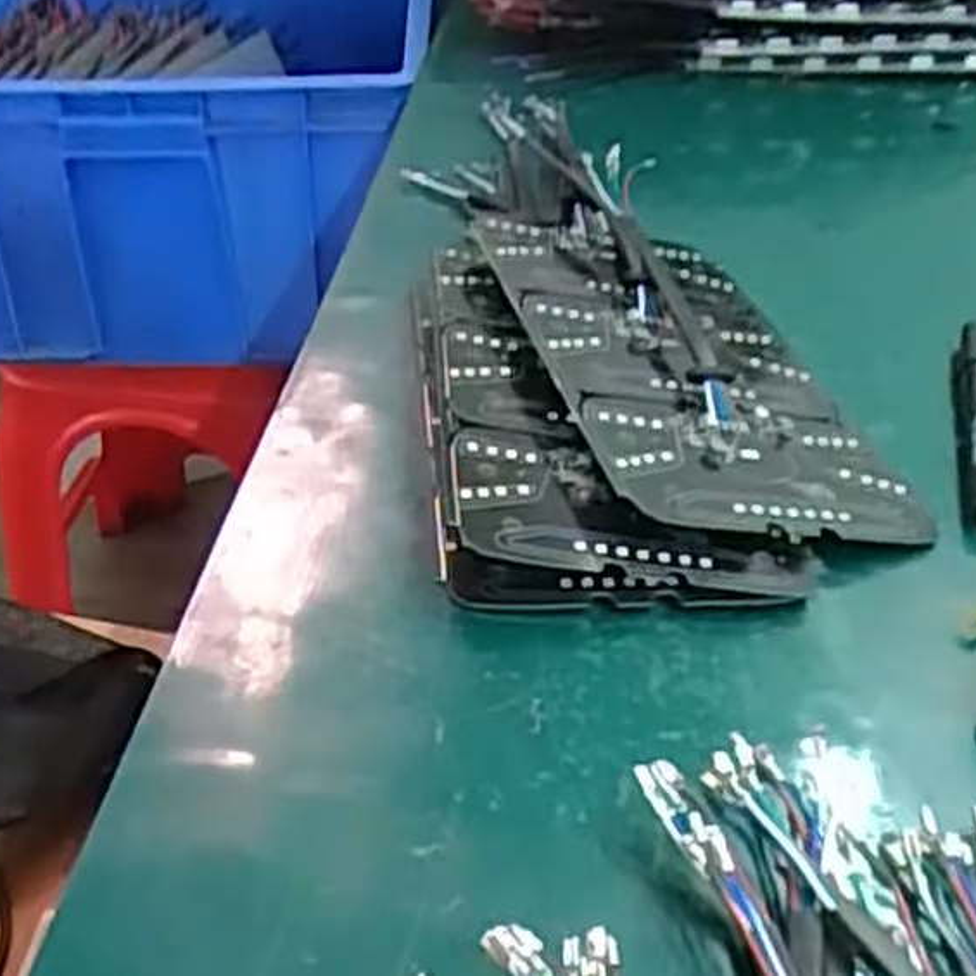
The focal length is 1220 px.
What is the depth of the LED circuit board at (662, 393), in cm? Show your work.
Edge pixels: (471, 224), (933, 542)
Actual span ≈ 24.2 cm
Span in pixels = sqrt((933 - 471)^2 + (542 - 224)^2) = 561 px
Distance = focal length * actual span / span in pixels = 1220 * 24.2 / 561 = 52.6 cm
